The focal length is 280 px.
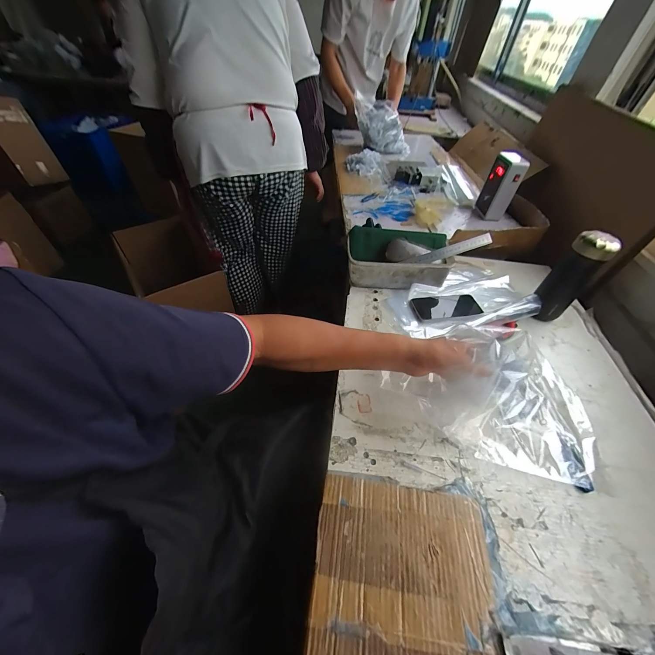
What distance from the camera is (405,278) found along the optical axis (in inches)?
27.76

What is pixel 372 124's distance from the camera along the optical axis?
1.479 meters

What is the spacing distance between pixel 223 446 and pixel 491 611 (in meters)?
0.416

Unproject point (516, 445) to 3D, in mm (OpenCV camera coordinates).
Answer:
(316, 197, 462)

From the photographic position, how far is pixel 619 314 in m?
0.731

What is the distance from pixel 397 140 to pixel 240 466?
1.718 m

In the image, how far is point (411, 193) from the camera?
1.137 meters

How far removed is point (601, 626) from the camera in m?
0.326

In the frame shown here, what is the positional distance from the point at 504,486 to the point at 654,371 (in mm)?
556

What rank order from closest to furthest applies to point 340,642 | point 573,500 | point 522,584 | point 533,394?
1. point 340,642
2. point 522,584
3. point 573,500
4. point 533,394

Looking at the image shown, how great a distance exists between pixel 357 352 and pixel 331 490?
20.6 centimetres

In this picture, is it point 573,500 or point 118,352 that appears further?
point 573,500

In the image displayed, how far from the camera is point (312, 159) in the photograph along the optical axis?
1.024m

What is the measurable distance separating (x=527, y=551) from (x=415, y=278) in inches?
21.29

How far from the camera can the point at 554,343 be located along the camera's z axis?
62.9cm

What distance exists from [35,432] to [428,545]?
1.413 feet

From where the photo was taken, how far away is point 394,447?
45.1 cm

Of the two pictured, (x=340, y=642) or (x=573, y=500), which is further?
(x=573, y=500)

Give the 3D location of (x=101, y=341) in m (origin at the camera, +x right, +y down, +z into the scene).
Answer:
(-0.156, 0.009, 0.191)

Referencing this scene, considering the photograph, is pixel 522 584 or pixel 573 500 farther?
pixel 573 500

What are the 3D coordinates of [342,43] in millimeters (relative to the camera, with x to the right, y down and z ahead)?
(83, -1610, 1568)

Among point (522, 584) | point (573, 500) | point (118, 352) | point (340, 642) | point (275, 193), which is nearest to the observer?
point (118, 352)

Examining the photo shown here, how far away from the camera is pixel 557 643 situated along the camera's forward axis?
12.21 inches
